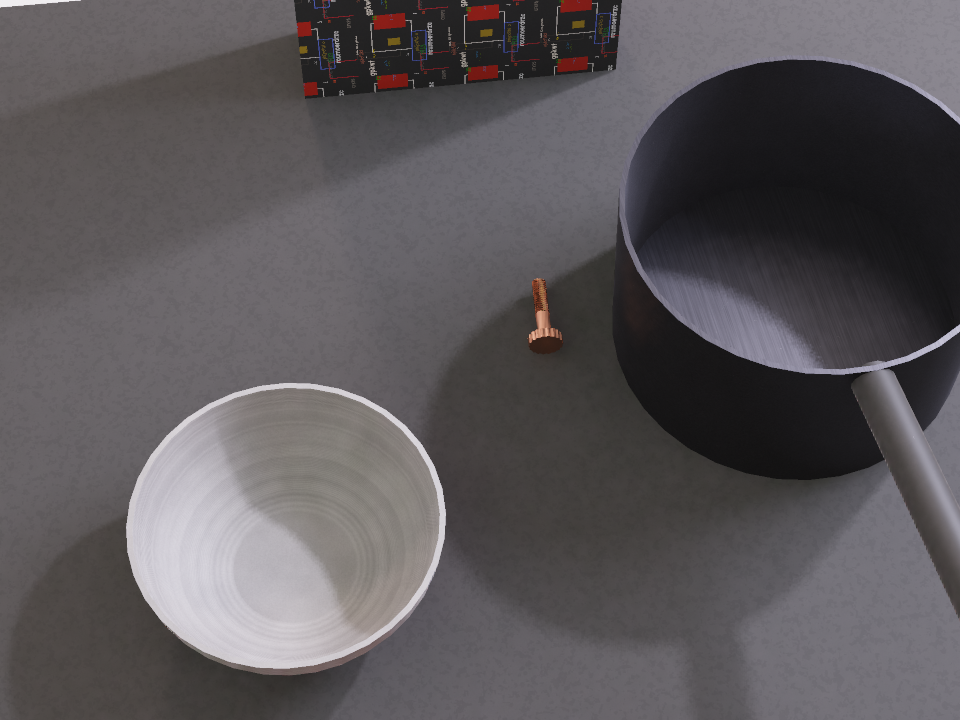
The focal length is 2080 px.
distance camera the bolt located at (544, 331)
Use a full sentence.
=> In this image, the depth of the bolt located at (544, 331) is roughly 113.7 cm.
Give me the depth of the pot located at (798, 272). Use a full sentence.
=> Looking through the camera, the pot located at (798, 272) is about 117.5 cm away.
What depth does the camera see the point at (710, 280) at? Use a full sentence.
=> The estimated depth of the point at (710, 280) from the camera is 117.2 cm.
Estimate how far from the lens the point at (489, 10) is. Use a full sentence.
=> The camera is separated from the point at (489, 10) by 119.5 cm.
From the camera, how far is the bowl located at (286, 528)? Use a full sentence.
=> Relative to the camera, the bowl located at (286, 528) sits at a depth of 109.1 cm.
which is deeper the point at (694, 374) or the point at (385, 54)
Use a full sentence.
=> Between the point at (385, 54) and the point at (694, 374), the one that lies farther from the camera is the point at (385, 54).
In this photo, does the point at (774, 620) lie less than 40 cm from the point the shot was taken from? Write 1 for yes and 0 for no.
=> 0
